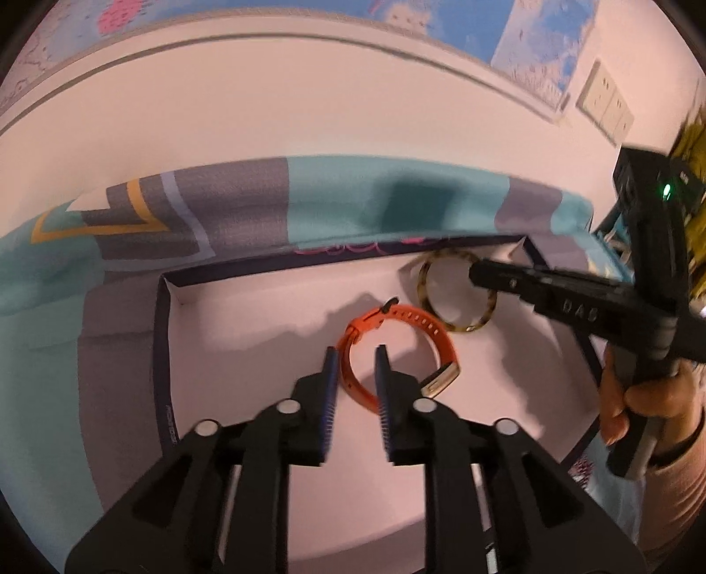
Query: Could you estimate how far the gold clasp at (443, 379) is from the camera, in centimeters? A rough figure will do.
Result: 13 cm, roughly.
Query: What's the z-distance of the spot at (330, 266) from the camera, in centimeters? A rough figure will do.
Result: That's 17 cm.
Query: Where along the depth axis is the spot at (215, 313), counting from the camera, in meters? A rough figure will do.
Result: Its depth is about 0.14 m.
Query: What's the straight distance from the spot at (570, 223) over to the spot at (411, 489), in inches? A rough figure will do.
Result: approx 21 in
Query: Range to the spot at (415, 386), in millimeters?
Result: Close to 91 mm.
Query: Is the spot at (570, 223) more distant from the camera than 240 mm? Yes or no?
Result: Yes
